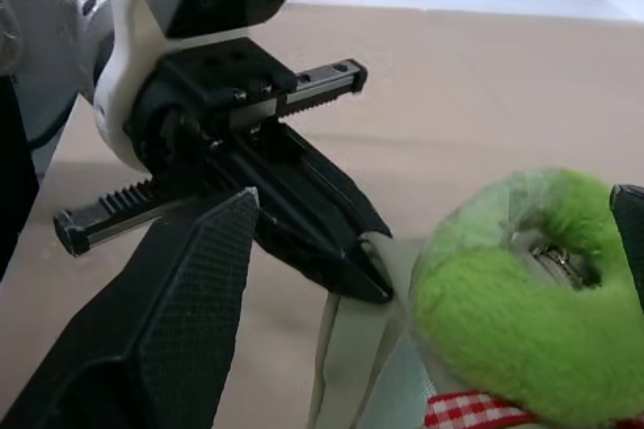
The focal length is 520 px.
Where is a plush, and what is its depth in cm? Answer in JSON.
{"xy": [568, 353], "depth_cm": 9.9}
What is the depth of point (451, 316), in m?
0.11
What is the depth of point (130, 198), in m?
0.16
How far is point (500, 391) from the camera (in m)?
0.10
